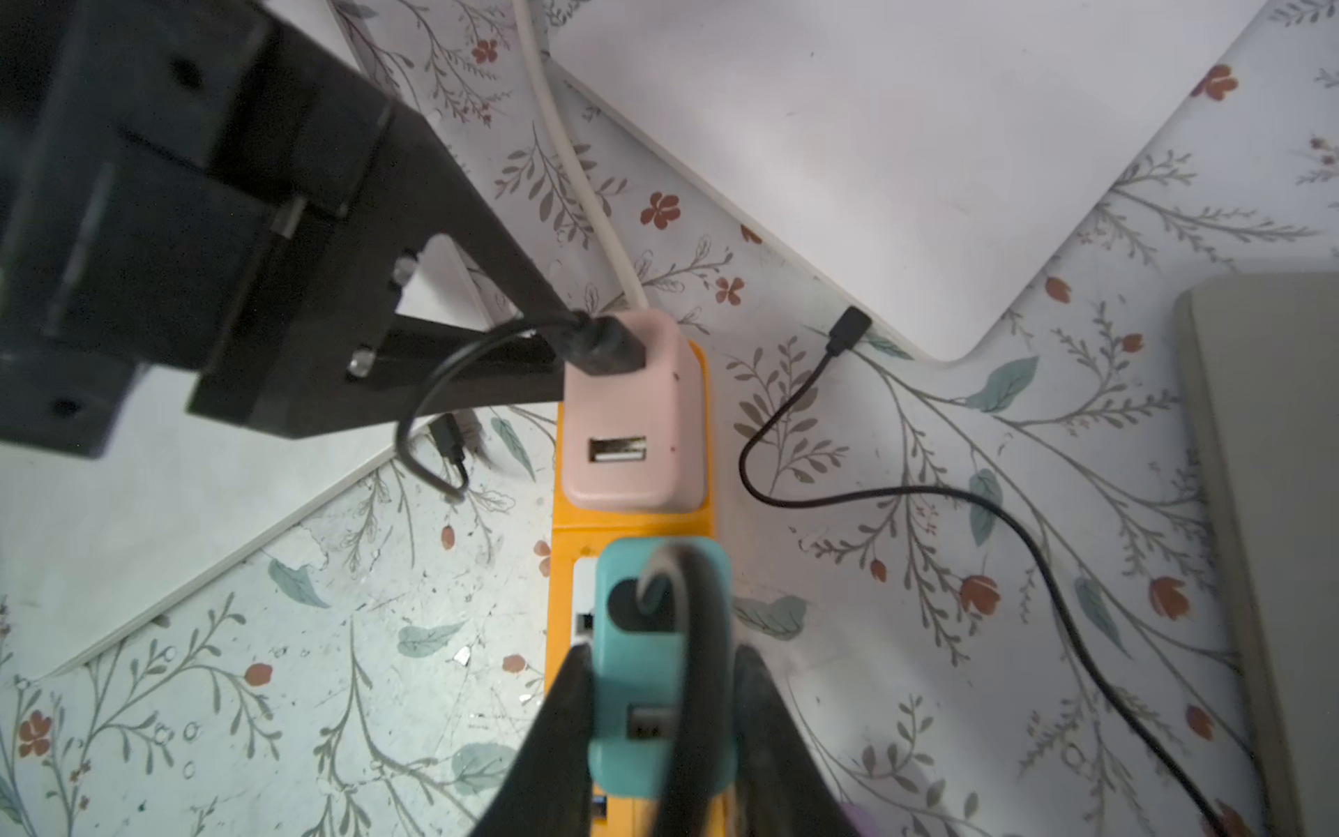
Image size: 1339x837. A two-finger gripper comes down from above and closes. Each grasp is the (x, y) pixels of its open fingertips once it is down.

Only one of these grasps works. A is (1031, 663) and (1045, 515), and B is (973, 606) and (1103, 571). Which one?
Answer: B

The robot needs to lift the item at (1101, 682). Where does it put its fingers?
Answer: [[990, 608], [1089, 590]]

